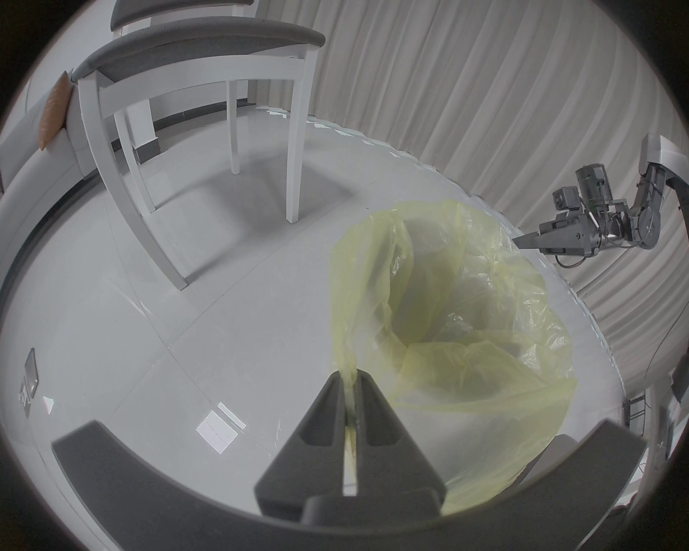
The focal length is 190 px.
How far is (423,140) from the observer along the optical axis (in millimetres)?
1006

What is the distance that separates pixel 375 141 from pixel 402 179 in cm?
55.4

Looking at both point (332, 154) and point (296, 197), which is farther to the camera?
point (332, 154)

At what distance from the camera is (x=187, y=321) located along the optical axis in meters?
0.299

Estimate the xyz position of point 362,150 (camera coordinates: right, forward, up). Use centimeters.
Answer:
(10.9, 102.1, 78.8)

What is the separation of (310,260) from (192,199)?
1.571ft

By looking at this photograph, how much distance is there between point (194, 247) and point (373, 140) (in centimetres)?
133.5

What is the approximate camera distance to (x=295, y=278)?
0.417 meters

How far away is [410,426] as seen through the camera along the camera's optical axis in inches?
9.60

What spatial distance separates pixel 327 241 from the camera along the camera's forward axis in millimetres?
503

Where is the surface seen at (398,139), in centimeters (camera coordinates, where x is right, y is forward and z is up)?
(37.0, 107.3, 94.7)

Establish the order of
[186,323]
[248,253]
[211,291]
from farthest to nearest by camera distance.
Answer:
[248,253]
[211,291]
[186,323]

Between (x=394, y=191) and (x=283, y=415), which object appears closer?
(x=283, y=415)

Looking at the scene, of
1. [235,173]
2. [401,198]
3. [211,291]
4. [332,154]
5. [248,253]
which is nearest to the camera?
[211,291]

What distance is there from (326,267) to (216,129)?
1.344m

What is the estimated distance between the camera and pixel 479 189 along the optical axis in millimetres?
992

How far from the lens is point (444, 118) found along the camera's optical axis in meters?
0.830

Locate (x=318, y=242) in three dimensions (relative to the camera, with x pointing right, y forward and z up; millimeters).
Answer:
(-71, 494, 92)

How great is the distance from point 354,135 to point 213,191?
45.82 inches

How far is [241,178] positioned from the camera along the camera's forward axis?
59.0cm

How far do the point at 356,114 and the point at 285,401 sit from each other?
1642mm

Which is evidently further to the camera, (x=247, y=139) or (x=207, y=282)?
(x=247, y=139)

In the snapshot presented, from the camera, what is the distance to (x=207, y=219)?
1.478ft
